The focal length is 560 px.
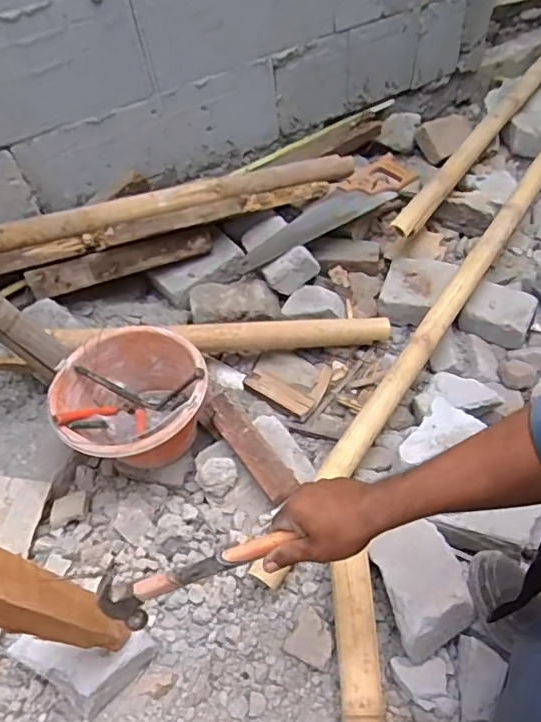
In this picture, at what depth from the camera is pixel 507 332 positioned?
116.4 cm

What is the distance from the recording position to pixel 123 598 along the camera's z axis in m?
0.584

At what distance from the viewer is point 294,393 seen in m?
1.126

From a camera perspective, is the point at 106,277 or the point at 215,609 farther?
the point at 106,277

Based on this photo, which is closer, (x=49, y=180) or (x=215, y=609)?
(x=215, y=609)

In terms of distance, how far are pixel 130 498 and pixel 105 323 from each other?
41.7cm

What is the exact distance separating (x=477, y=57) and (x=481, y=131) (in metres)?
0.422

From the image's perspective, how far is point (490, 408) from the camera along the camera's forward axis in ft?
3.348

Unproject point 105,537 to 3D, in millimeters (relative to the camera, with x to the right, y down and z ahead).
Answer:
(-283, 312, 983)

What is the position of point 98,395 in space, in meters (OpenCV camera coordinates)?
(-0.304, 0.069, 1.050)

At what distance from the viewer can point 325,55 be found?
1.397 metres

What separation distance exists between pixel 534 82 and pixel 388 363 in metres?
1.026

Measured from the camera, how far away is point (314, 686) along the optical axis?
2.400ft

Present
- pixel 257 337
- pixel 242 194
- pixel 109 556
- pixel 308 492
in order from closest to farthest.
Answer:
pixel 308 492
pixel 109 556
pixel 257 337
pixel 242 194

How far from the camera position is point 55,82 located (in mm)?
1172

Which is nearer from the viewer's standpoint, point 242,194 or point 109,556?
point 109,556

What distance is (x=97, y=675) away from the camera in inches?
28.94

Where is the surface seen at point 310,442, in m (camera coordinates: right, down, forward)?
(0.081, 0.163, 1.077)

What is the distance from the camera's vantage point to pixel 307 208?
131.8 centimetres

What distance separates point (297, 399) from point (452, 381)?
12.06 inches

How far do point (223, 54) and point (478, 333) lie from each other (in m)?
0.811

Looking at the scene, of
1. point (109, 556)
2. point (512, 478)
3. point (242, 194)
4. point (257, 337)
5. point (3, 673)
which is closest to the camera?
point (512, 478)

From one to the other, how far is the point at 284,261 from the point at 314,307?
0.385ft
